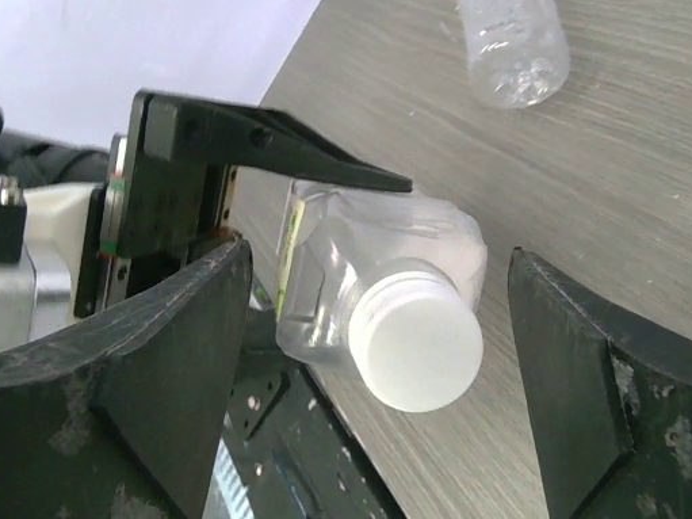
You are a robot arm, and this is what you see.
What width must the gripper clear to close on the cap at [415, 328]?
It measures about 3.8 cm.

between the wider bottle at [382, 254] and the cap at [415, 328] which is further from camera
The wider bottle, I'd say.

